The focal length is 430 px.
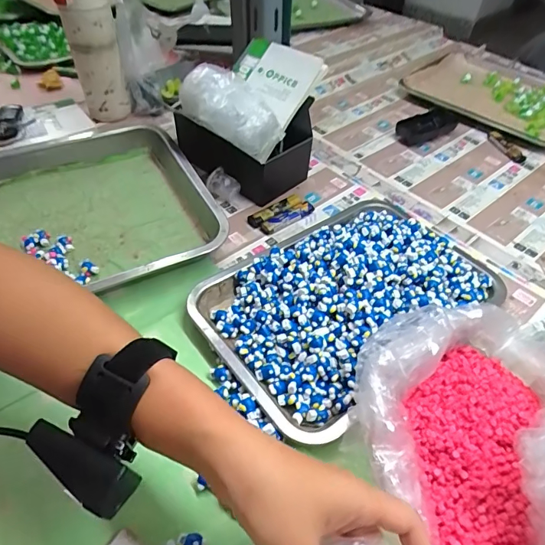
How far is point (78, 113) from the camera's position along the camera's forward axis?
2.575ft

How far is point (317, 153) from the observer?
679 mm

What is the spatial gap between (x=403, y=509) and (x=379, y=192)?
17.75 inches

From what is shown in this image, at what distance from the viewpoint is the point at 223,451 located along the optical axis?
0.229 metres

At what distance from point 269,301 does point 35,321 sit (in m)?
0.231

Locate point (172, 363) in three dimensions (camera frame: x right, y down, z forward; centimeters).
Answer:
(-6.3, 5.8, 26.9)

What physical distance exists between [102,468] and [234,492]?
0.083 meters

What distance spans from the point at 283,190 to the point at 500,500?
0.441 meters

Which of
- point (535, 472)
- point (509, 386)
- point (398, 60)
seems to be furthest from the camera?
point (398, 60)

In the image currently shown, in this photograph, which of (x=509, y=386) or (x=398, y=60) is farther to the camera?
(x=398, y=60)

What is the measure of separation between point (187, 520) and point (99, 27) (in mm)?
662

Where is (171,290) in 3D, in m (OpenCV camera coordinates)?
(-0.115, 0.021, 0.486)

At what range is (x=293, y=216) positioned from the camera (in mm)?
564

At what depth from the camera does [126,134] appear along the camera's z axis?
630 mm

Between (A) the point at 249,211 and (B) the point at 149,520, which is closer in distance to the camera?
(B) the point at 149,520

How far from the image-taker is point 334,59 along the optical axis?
0.866 metres

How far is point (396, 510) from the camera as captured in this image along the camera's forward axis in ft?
0.812

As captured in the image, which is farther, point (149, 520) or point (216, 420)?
point (149, 520)

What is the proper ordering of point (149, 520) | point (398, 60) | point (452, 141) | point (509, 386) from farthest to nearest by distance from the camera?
point (398, 60), point (452, 141), point (509, 386), point (149, 520)

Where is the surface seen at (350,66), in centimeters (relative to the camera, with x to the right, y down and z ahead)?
(15.9, -41.7, 86.4)

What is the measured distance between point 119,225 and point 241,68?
298 millimetres

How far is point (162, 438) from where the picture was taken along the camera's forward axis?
0.816 ft

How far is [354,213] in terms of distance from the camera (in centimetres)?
55.3
